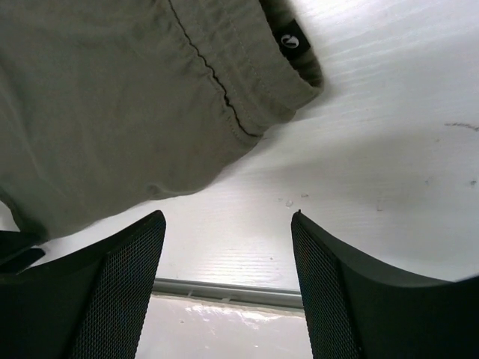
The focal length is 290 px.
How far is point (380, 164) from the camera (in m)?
0.18
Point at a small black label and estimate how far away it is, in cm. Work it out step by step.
Pixel: (290, 37)
Edge pixels: (283, 27), (300, 55)
Size in pixels = √((300 - 283)² + (55 - 27)²) = 33 px
Actual size ≈ 1.7 cm
Distance from the camera = focal length × actual size / size in pixels = 290 × 1.7 / 33 = 14.9 cm
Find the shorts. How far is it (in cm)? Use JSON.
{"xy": [132, 99], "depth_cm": 21.8}
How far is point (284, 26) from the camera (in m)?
0.16
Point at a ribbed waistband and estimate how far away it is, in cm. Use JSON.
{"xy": [230, 31], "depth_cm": 15.5}
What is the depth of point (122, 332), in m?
0.10
